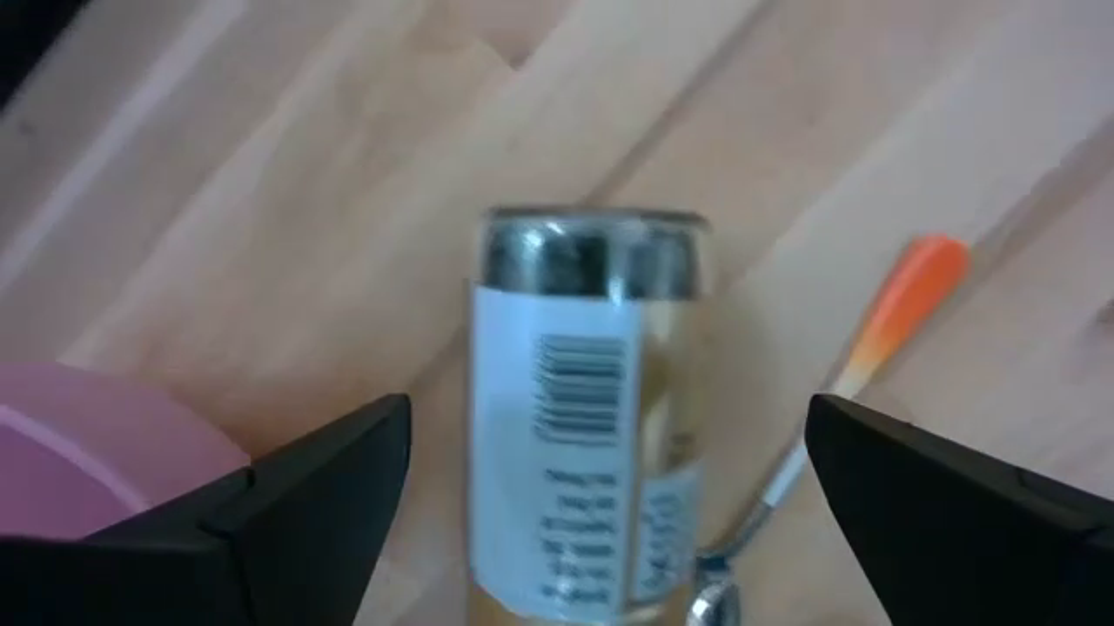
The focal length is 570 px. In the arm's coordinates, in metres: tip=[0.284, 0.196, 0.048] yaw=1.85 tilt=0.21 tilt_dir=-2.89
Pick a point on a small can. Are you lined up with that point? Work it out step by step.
Small can: at (590, 432)
Spot straight below the gripper: (613, 414)
Gap right in the picture ≈ -0.005 m
Gap up in the picture ≈ -0.004 m
Picture right, in the arm's axes = (cos(yaw), sin(yaw)) = (cos(1.85), sin(1.85)) = (-0.276, 0.961)
Picture up, in the arm's axes = (-sin(yaw), cos(yaw)) = (-0.961, -0.276)
Move = gap right × picture right + gap up × picture up = -0.005 × (-0.276, 0.961) + (-0.004) × (-0.961, -0.276) = (0.005, -0.004) m
Target = tip + move = (0.284, 0.196) + (0.005, -0.004) = (0.289, 0.192) m
Distance to move = √(0.005² + (-0.004)²) = 0.006 m
Lined up (within 0.02 m)? 0.006 < 0.02, so yes
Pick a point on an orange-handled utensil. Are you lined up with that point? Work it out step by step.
Orange-handled utensil: at (879, 345)
Spot straight below the gripper: (613, 414)
Gap right in the picture ≈ 0.084 m
Gap up in the picture ≈ 0.002 m
Picture right, in the arm's axes = (cos(yaw), sin(yaw)) = (cos(1.85), sin(1.85)) = (-0.276, 0.961)
Picture up, in the arm's axes = (-sin(yaw), cos(yaw)) = (-0.961, -0.276)
Move = gap right × picture right + gap up × picture up = 0.084 × (-0.276, 0.961) + 0.002 × (-0.961, -0.276) = (-0.025, 0.080) m
Target = tip + move = (0.284, 0.196) + (-0.025, 0.080) = (0.259, 0.276) m
Distance to move = √((-0.025)² + 0.080²) = 0.084 m
Lined up (within 0.02 m)? 0.084 ≥ 0.02, so no
